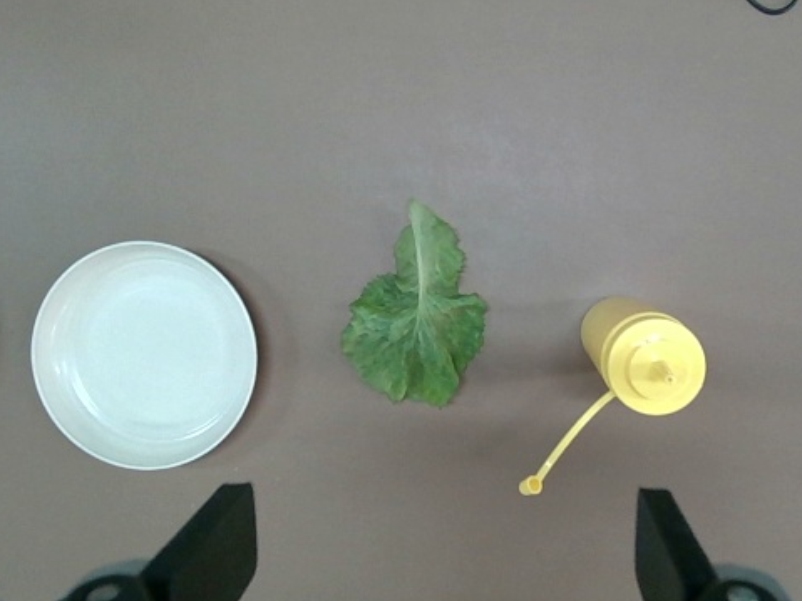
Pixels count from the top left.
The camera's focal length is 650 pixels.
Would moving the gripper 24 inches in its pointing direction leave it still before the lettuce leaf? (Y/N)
N.
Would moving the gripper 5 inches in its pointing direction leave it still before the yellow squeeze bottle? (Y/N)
Y.
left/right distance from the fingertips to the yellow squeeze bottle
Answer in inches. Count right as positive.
4.2
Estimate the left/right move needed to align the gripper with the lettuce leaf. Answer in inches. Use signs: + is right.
-2.1
